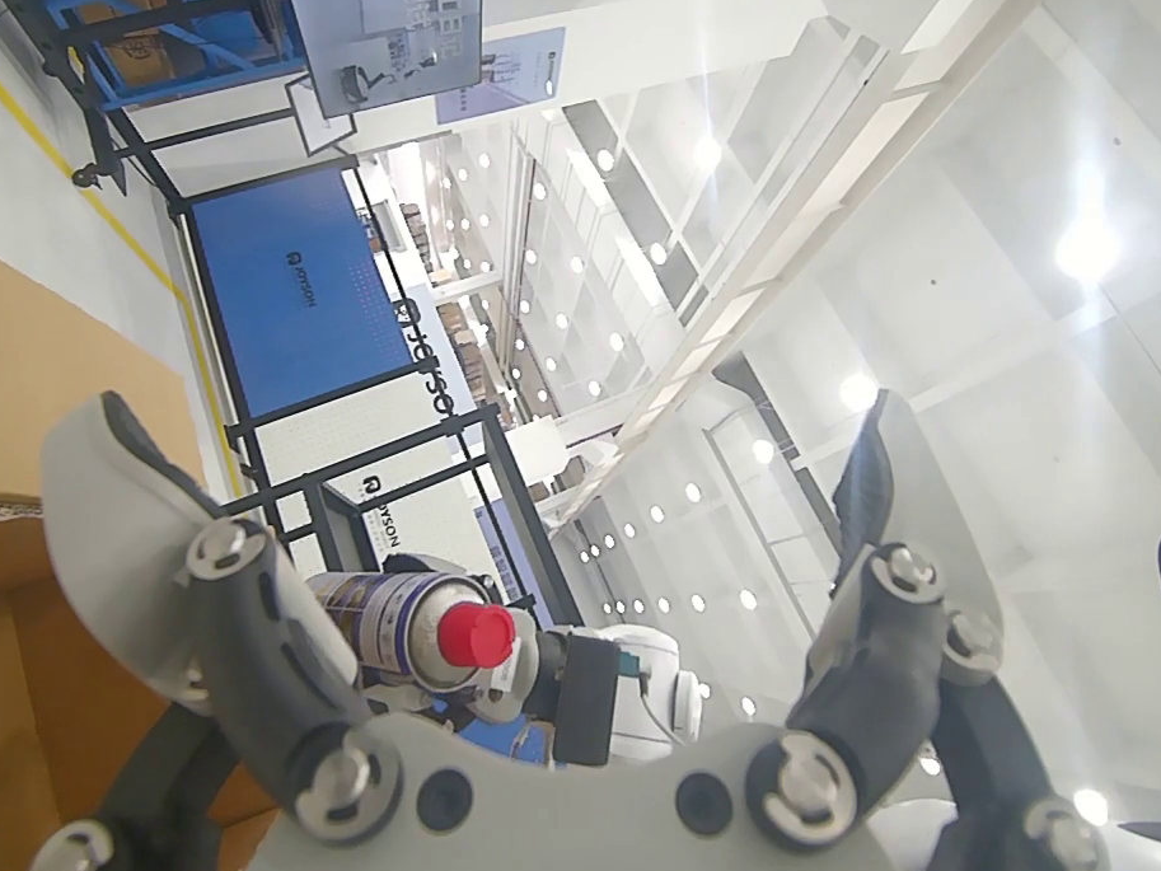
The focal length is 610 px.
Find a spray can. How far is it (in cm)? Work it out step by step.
Pixel: (430, 628)
Edges: (412, 574), (412, 682)
Apparent size = 682 - 574 = 108 px
Physical size ~ 5.8 cm
Depth = focal length * physical size / apparent size = 610 * 5.8 / 108 = 32.8 cm
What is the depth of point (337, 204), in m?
3.745
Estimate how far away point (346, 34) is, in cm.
247.0
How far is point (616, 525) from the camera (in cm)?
651.8
